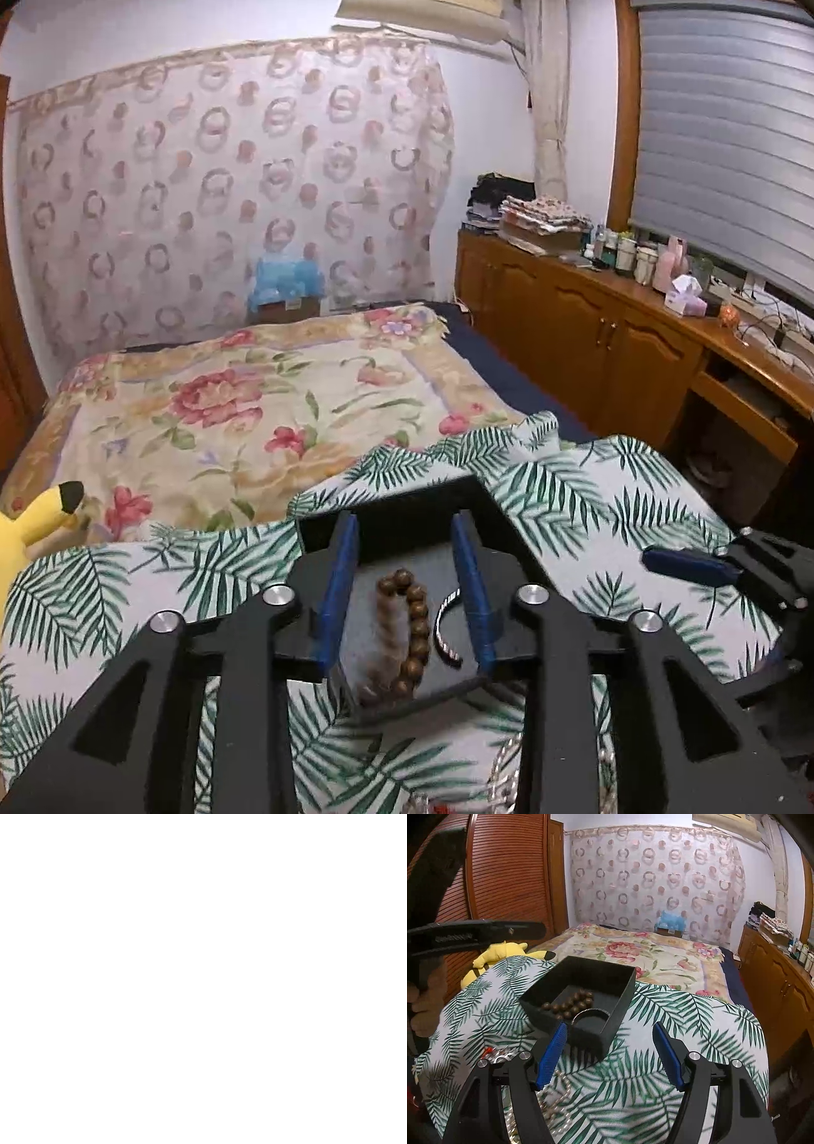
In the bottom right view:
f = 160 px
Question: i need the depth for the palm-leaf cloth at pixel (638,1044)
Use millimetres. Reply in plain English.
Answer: I'd estimate 193 millimetres.

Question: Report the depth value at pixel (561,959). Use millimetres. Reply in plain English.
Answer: 948 millimetres or so.

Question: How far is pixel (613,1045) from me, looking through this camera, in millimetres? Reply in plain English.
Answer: I'd estimate 195 millimetres.

